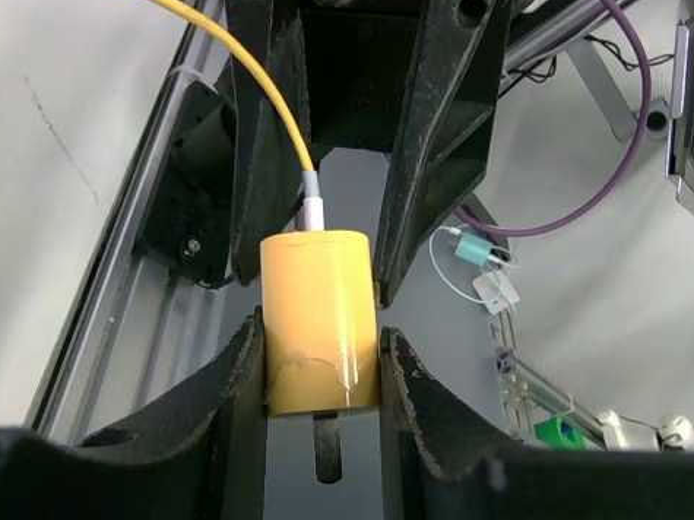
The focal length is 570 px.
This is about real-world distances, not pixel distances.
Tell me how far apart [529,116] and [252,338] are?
842 millimetres

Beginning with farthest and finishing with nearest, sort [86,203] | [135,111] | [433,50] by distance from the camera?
[135,111] → [86,203] → [433,50]

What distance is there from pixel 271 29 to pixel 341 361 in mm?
90

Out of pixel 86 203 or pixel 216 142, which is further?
pixel 216 142

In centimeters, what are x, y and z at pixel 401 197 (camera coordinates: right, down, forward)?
(1.4, -1.6, 14.7)

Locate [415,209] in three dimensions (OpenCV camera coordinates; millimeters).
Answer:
(19, -14, 156)

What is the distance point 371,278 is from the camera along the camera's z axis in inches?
5.75

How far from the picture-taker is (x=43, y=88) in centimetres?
39.8

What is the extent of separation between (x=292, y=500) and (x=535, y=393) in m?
0.471

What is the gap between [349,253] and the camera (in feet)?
0.447

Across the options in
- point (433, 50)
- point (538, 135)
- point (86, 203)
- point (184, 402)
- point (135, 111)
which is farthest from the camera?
point (538, 135)

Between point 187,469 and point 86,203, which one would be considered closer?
point 187,469

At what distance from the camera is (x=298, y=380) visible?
12.4 centimetres

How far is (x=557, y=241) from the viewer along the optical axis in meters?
1.073

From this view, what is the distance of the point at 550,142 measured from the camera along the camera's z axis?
0.908m

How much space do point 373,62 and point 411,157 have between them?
0.180 ft

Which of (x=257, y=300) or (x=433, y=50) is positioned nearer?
(x=433, y=50)

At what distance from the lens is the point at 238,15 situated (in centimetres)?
15.5

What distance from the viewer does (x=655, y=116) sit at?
2.258 ft

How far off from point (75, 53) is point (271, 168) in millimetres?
353

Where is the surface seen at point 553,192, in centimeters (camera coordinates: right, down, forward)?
(35.5, -11.7, 97.9)

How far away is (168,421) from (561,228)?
105.9 cm

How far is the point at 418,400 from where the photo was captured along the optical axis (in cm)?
9.3
